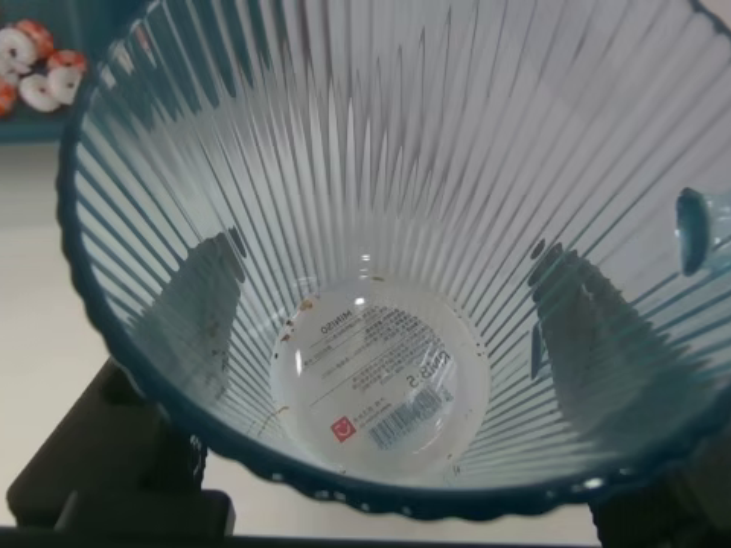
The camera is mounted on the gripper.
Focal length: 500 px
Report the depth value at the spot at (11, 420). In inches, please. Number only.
7.7
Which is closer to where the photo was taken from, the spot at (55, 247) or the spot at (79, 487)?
spot at (79, 487)
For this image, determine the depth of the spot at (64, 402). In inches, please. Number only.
8.3
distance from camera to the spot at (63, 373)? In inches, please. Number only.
8.3
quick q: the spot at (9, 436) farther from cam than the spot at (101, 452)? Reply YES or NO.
YES
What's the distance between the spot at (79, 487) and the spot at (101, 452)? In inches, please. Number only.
0.2
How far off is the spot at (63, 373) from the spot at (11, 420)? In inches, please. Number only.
1.0
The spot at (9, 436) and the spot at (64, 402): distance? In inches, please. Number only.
0.9
